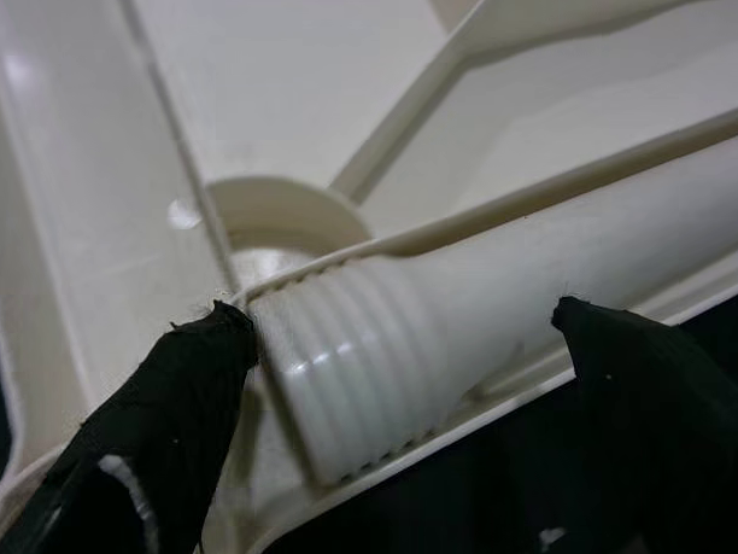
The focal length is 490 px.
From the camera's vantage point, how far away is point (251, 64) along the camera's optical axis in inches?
7.36

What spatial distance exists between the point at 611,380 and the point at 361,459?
0.06 m

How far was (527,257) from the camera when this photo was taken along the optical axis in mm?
126

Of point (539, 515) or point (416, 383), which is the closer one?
point (416, 383)

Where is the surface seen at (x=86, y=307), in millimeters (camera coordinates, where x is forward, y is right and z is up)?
(154, -88, -9)

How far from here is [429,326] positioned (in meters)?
0.11

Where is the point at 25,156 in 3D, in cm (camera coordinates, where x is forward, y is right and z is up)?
(16.8, -11.7, 4.1)

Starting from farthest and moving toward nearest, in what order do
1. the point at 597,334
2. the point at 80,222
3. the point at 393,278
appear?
the point at 80,222
the point at 393,278
the point at 597,334

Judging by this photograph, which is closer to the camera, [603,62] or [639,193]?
[639,193]

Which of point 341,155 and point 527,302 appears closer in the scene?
point 527,302

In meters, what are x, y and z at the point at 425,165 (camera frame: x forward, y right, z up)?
(0.189, 0.022, 0.043)

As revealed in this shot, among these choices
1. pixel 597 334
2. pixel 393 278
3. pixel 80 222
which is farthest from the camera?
pixel 80 222

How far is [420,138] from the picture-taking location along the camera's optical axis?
192 millimetres

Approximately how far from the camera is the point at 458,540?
0.490ft

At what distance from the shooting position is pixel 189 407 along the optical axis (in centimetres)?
7.3

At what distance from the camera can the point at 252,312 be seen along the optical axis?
115mm

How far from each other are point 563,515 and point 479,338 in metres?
0.08

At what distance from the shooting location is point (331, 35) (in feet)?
0.63

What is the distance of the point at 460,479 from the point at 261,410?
67mm

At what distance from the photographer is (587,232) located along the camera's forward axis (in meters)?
0.14

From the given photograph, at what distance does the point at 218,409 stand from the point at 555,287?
0.09 metres

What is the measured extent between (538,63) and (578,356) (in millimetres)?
158

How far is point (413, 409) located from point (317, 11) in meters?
0.16
